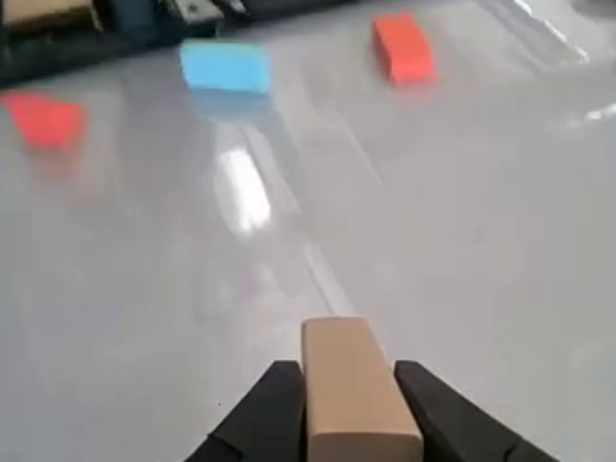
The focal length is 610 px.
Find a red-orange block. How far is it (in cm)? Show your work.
Pixel: (407, 59)
Opposite edges: (379, 55), (427, 43)
Span in the image = √((427 - 379)² + (55 - 43)²) = 49 px
Real span ≈ 3.4 cm
Depth = focal length × real span / span in the image = 610 × 3.4 / 49 = 42.3 cm
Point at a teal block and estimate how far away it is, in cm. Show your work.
Pixel: (219, 65)
Opposite edges: (182, 62), (270, 69)
Span in the image = √((270 - 182)² + (69 - 62)²) = 88 px
Real span ≈ 6.4 cm
Depth = focal length × real span / span in the image = 610 × 6.4 / 88 = 44.4 cm
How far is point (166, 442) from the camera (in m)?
0.276
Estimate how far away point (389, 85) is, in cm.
42.9
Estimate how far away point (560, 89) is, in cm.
40.8
